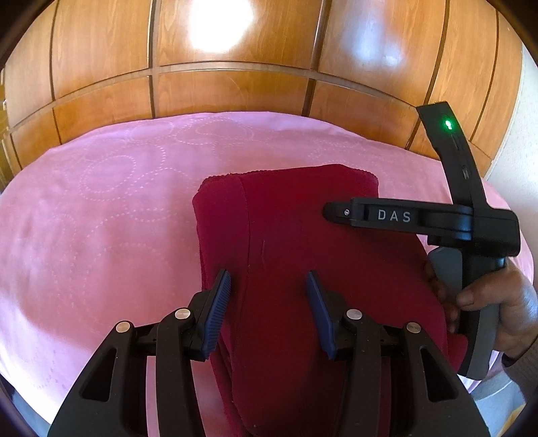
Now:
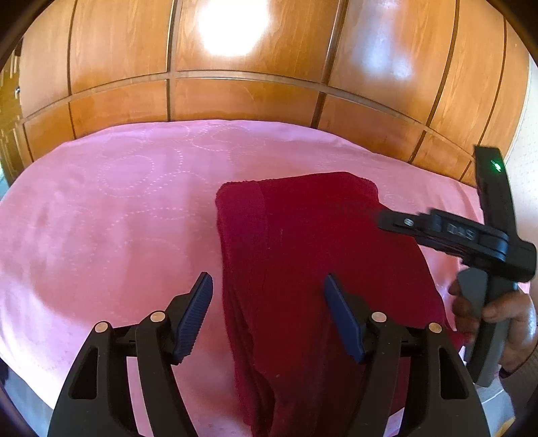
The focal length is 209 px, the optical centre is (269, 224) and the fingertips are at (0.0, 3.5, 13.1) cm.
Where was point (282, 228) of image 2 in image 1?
[269, 224]
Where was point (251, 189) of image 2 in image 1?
[234, 183]
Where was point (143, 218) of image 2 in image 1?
[123, 221]
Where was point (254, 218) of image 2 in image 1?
[236, 214]
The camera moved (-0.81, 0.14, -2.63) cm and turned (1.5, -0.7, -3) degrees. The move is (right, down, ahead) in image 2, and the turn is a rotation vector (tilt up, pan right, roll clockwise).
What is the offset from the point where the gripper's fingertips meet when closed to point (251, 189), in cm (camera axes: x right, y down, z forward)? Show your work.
Same point in image 1: (234, 183)
Lens distortion: too large to triangulate
Depth ≈ 19.1 cm
Right of the camera = (x − centre x) × depth / focal length = (251 − 269) × 19.1 / 209 = -1.6 cm
Down from the camera = (y − centre y) × depth / focal length = (189 − 224) × 19.1 / 209 = -3.2 cm
From the fingertips = (right, down, depth) − fingertips = (-1.6, -3.2, 19.1) − (0.0, 3.5, 13.1) = (-1.6, -6.7, 6.0) cm
Would the fingertips close on that exact spot? no
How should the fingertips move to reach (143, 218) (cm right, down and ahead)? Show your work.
Same point in image 1: (123, 221)
Lens distortion: too large to triangulate
Depth ≈ 21.9 cm
Right of the camera ≈ -15.1 cm
Down from the camera ≈ -0.7 cm
From the fingertips = (right, down, depth) − fingertips = (-15.1, -0.7, 21.9) − (0.0, 3.5, 13.1) = (-15.1, -4.2, 8.8) cm
Would the fingertips close on that exact spot? no
